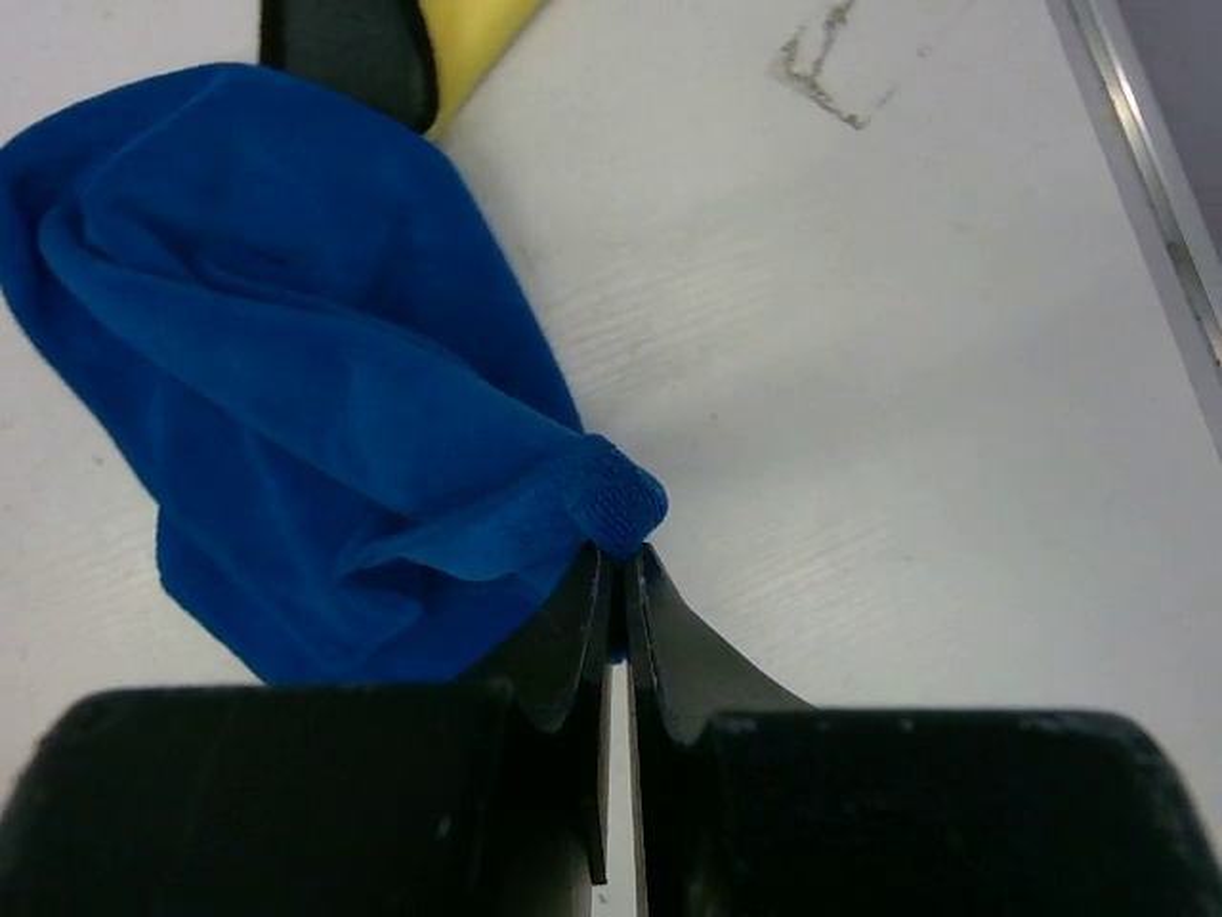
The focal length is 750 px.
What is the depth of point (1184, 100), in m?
0.291
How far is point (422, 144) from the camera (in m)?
0.272
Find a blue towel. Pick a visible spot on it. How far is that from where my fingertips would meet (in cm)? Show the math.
Where the fingertips would meet: at (619, 561), depth ~ 14.9 cm
Blue towel: at (289, 344), depth ~ 25.0 cm
Forward = object depth - fingertip depth = 25.0 - 14.9 = 10.1 cm
Right of the fingertips ~ -11.1 cm
Down from the fingertips ~ -6.0 cm
Total distance = sqrt(forward**2 + right**2 + down**2) = sqrt(10.1**2 + (-11.1)**2 + (-6.0)**2) = 16.2 cm
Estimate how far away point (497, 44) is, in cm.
27.8
